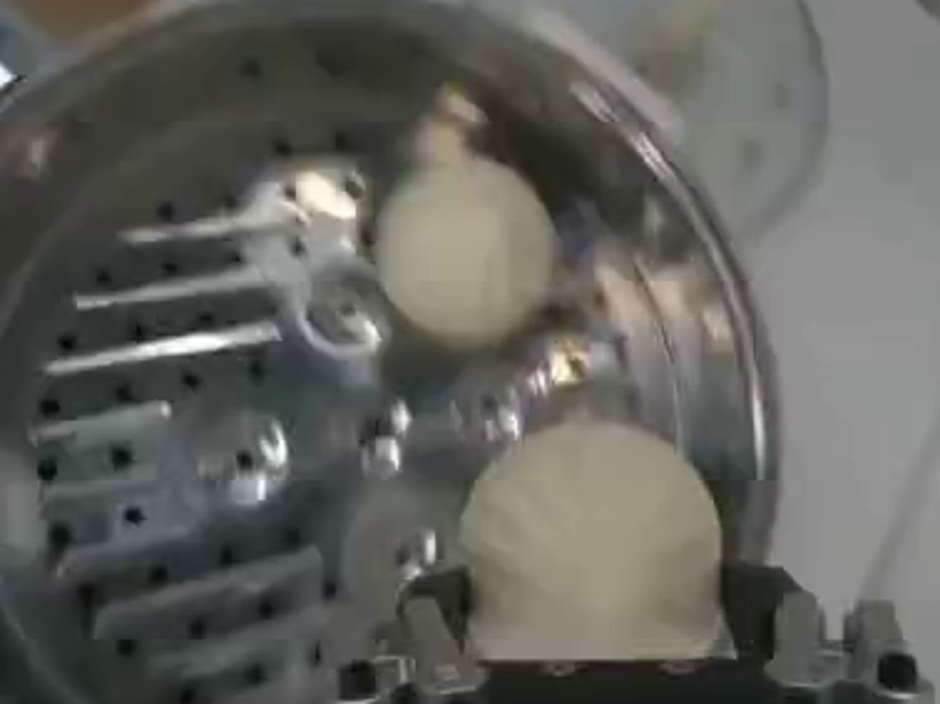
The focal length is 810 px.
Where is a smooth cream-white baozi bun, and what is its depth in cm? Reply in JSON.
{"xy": [463, 220], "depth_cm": 30.6}
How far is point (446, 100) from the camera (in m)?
0.337
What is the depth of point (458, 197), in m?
0.309
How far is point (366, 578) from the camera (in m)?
0.323
